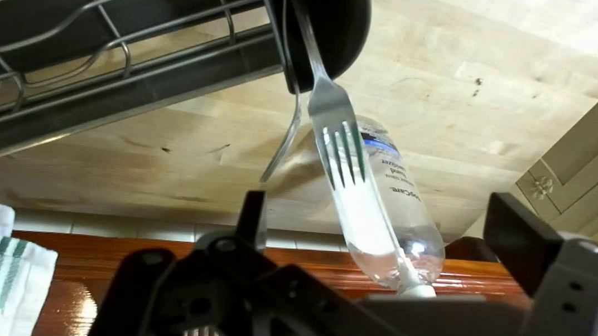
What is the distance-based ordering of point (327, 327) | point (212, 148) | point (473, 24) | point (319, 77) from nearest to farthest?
point (327, 327) < point (319, 77) < point (473, 24) < point (212, 148)

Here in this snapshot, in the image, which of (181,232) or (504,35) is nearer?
(504,35)

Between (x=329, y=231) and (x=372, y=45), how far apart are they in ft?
1.050

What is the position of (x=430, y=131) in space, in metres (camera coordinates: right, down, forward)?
(0.165, -0.046, 0.516)

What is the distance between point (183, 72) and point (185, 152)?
0.607 feet

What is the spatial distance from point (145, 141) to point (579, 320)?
0.437 m

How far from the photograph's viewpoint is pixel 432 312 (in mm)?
92

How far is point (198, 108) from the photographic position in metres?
0.431

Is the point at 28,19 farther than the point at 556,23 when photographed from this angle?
No

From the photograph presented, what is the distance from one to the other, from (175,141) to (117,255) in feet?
0.479

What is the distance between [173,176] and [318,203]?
203 mm

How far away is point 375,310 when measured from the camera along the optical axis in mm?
91

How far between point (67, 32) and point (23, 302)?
0.734ft

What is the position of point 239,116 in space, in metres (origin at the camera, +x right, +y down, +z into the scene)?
(-0.065, -0.056, 0.447)

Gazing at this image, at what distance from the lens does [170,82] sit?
29.6cm

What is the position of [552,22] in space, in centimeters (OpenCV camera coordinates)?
(26.6, -15.3, 42.9)

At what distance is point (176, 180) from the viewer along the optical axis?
50.4cm

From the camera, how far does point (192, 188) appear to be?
51.7 cm

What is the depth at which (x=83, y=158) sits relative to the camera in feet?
1.486

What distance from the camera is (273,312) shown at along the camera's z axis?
89 mm

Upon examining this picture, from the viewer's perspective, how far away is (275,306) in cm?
8.7

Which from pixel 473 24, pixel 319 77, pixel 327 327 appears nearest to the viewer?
pixel 327 327

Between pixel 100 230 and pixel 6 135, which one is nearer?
pixel 6 135
